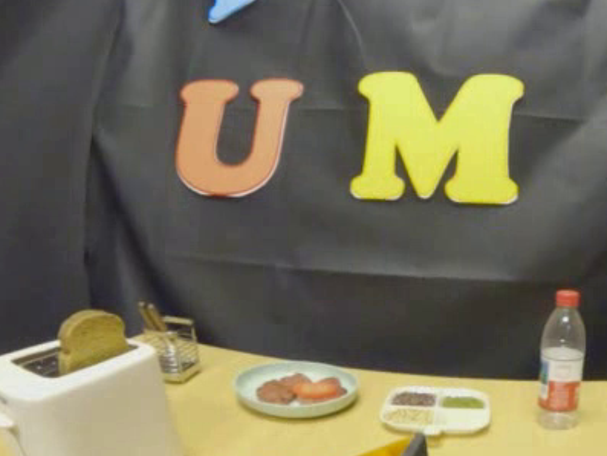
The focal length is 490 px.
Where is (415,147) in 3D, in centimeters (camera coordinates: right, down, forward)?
(23.9, -19.9, 104.5)

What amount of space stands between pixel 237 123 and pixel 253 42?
0.787 ft

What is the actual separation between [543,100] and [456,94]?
0.195 meters

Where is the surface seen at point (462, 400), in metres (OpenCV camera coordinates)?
(0.232, 0.319, 0.723)

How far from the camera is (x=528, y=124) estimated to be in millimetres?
954

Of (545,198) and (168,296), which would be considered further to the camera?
(168,296)

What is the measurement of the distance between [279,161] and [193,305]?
0.444m

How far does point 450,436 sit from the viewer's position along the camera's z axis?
0.624 m

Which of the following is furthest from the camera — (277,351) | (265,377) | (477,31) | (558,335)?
(277,351)

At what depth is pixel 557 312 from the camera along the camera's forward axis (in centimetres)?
60.6

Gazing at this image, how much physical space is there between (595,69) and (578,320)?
0.681m

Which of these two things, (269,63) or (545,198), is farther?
(269,63)

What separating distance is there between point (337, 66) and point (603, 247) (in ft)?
2.532

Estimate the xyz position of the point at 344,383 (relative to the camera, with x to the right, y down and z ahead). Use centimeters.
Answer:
(5.1, 30.0, 82.1)

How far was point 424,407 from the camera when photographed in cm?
70.7

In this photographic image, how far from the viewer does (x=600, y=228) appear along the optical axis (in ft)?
2.899

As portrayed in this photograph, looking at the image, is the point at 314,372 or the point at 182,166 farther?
the point at 182,166

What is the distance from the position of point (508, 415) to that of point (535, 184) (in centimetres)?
55.7

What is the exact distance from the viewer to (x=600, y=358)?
2.909 ft

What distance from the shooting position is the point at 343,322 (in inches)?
42.71

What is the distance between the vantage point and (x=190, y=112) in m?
1.233

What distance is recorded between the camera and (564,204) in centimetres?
91.6

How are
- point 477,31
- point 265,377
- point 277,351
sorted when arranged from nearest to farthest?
point 265,377, point 477,31, point 277,351
